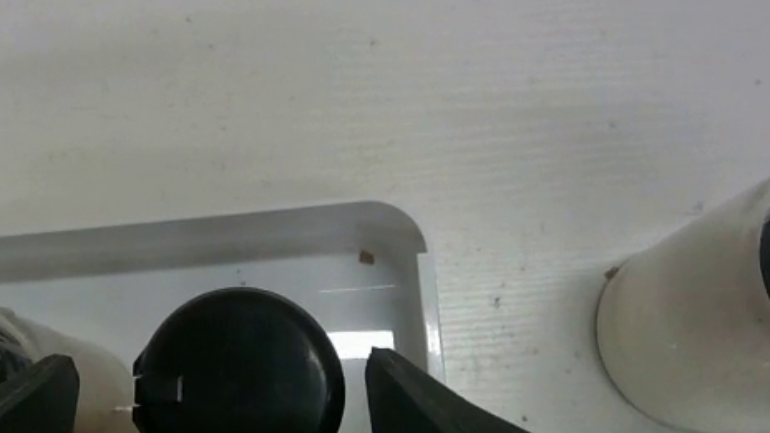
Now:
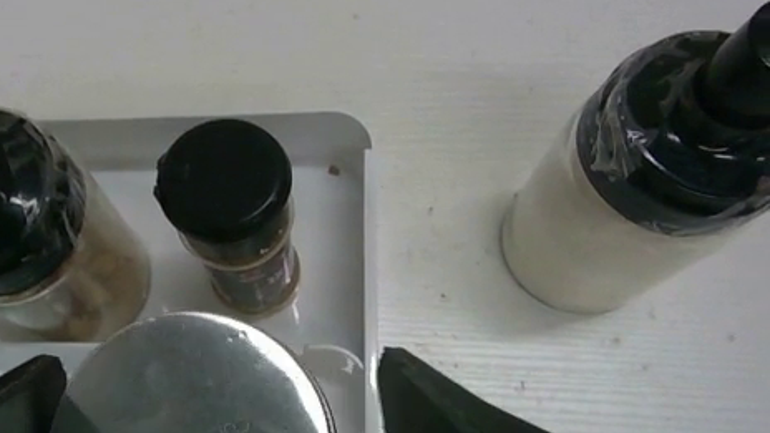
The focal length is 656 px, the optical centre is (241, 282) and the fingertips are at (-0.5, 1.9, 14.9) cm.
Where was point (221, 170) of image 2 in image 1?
[231, 381]
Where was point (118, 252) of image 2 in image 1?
[101, 407]
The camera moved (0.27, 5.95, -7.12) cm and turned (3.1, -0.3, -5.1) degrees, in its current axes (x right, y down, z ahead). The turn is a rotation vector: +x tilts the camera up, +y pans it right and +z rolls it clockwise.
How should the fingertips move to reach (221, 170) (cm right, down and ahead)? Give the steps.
Same point in image 1: (231, 381)
Lens distortion: small
Without the rotation = (231, 381) rotated by (-3.1, 0.3, 5.1) degrees = (224, 416)
Parallax in y = 416 - 170 = 246 px
Pixels from centre = 416 - 282 = 134 px
Depth = (focal length * move down - pixels from centre * move ahead) / parallax = (656 * 5.95 - 134 * (-7.12)) / 246 = (3903.2 - (-954.08)) / 246 = 4857.28 / 246 = 19.7 cm
Right of the camera = (x - centre x) * depth / focal length = (221 - 241) * 19.7 / 656 = -0.6 cm
Down from the camera = (y - centre y) * depth / focal length = (170 - 282) * 19.7 / 656 = -3.4 cm
From the fingertips = (right, down, depth) - fingertips = (-0.6, -3.4, 19.7) - (-0.5, 1.9, 14.9) = (-0.1, -5.3, 4.8) cm
Between the fingers? no
